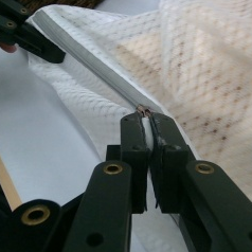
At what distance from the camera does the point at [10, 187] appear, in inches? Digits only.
10.0

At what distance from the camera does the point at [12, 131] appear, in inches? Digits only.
11.2

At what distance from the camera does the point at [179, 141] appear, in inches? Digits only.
3.2

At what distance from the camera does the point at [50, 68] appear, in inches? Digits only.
9.7

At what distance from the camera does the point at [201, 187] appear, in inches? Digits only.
2.5

